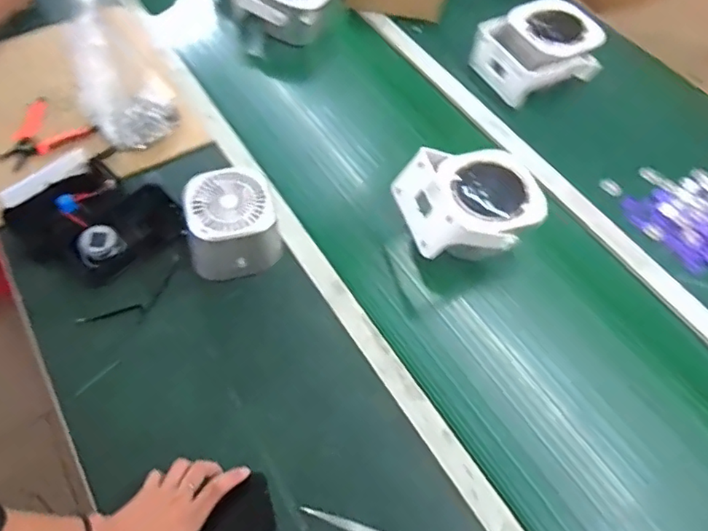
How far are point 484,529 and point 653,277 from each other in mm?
497

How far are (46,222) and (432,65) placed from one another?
80.2cm

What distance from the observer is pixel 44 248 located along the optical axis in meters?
0.81

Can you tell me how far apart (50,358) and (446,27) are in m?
1.00

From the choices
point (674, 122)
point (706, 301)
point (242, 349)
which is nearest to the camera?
point (242, 349)

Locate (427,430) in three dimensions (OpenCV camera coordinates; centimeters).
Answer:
(9.3, 21.9, 76.5)

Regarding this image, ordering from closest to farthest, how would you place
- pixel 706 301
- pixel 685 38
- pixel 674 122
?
pixel 706 301 < pixel 674 122 < pixel 685 38

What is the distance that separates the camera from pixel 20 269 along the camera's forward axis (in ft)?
2.59

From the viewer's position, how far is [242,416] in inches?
29.15

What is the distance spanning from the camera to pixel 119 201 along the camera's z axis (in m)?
0.86

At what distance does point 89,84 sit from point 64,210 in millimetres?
256

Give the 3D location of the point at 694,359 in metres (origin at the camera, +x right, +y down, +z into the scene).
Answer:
(0.559, 0.156, 1.015)

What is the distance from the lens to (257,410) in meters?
0.74

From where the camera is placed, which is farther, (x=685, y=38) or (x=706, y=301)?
(x=685, y=38)

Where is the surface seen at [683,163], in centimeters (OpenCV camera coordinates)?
(57.3, -18.1, 106.4)

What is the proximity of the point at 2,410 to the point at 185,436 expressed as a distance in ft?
3.45

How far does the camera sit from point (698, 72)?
220.8cm

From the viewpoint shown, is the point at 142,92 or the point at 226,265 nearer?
the point at 226,265

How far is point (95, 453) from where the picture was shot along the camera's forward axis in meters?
0.68

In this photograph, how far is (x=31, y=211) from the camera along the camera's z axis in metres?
0.81

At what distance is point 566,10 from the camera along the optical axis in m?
1.11

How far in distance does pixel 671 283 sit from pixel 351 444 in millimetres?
580

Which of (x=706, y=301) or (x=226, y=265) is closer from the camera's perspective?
(x=226, y=265)
